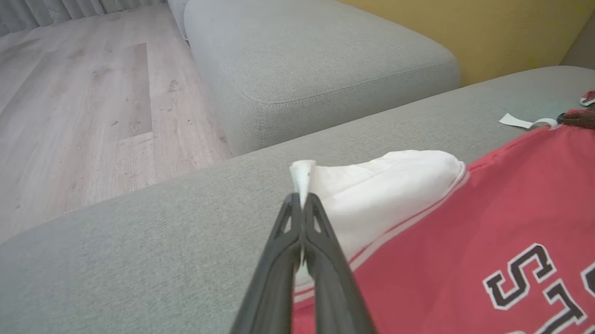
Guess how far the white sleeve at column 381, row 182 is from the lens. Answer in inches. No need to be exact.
From where the picture was taken, the white sleeve at column 381, row 182 is about 5 inches away.
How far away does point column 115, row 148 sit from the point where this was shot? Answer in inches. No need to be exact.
The distance from the camera to point column 115, row 148 comes out to 36 inches.
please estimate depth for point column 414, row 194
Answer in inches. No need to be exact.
From where the picture was taken, point column 414, row 194 is about 6 inches away.
